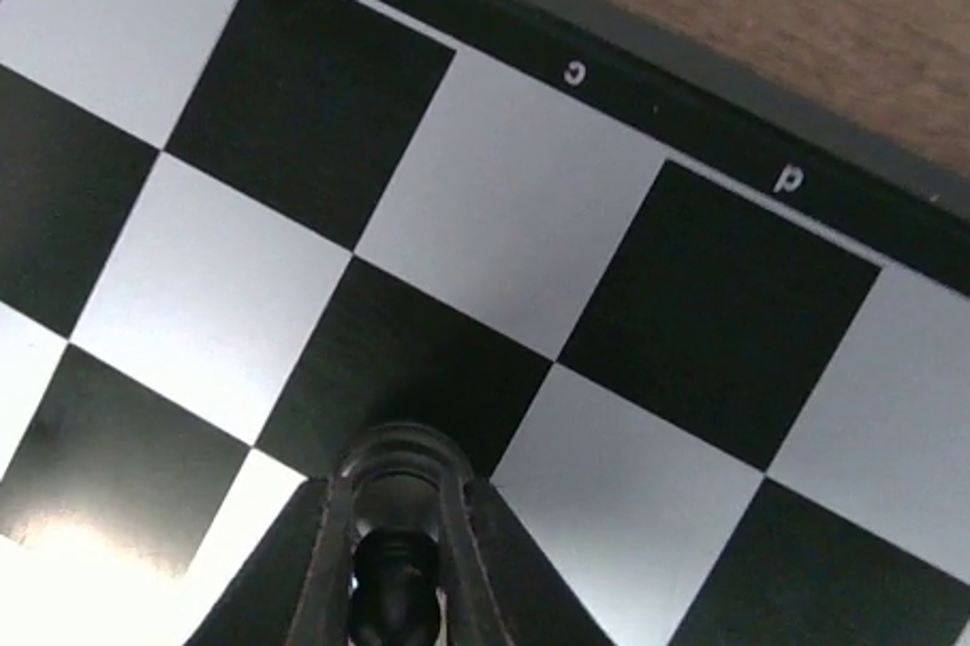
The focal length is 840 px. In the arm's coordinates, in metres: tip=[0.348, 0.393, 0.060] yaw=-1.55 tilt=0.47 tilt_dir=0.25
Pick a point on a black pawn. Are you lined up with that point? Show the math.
Black pawn: pixel (396, 612)
Where the gripper would land: (394, 527)
Offset right in the image ≈ 0.003 m
Offset up in the image ≈ -0.003 m
Image right, in the arm's axes = (cos(yaw), sin(yaw)) = (cos(-1.55), sin(-1.55)) = (0.021, -1.000)
Image up, in the arm's axes = (-sin(yaw), cos(yaw)) = (1.000, 0.021)
Move = offset right × image right + offset up × image up = 0.003 × (0.021, -1.000) + (-0.003) × (1.000, 0.021) = (-0.003, -0.003) m
Goal = tip + move = (0.348, 0.393) + (-0.003, -0.003) = (0.345, 0.390) m
Length of the move = √((-0.003)² + (-0.003)²) = 0.004 m
Lined up (within 0.02 m)? 0.004 < 0.02, so yes
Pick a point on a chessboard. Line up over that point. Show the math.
Chessboard: pixel (240, 172)
Where the gripper would land: (394, 527)
Offset right in the image ≈ -0.024 m
Offset up in the image ≈ 0.043 m
Image right, in the arm's axes = (cos(yaw), sin(yaw)) = (cos(-1.55), sin(-1.55)) = (0.021, -1.000)
Image up, in the arm's axes = (-sin(yaw), cos(yaw)) = (1.000, 0.021)
Move = offset right × image right + offset up × image up = -0.024 × (0.021, -1.000) + 0.043 × (1.000, 0.021) = (0.042, 0.025) m
Goal = tip + move = (0.348, 0.393) + (0.042, 0.025) = (0.390, 0.418) m
Length of the move = √(0.042² + 0.025²) = 0.049 m
Lined up to begin with (within 0.02 m)? 0.049 ≥ 0.02, so no
